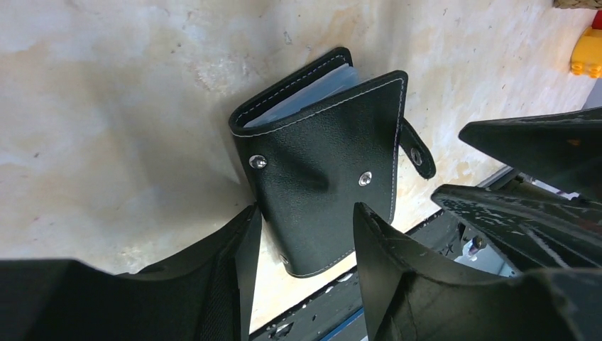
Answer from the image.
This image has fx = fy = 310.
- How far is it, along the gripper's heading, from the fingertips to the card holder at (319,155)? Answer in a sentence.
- Along the tool axis, the card holder at (319,155) sits beyond the tool tip by 1.2 centimetres.
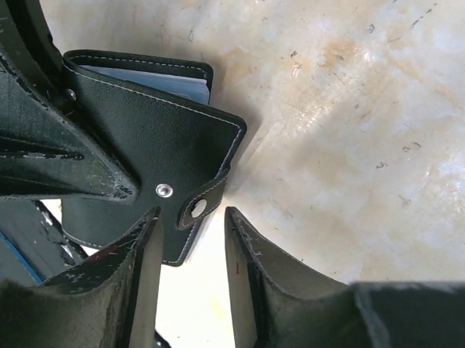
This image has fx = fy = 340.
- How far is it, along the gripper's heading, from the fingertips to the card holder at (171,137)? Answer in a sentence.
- Along the tool axis, the card holder at (171,137) sits beyond the tool tip by 3.1 centimetres.
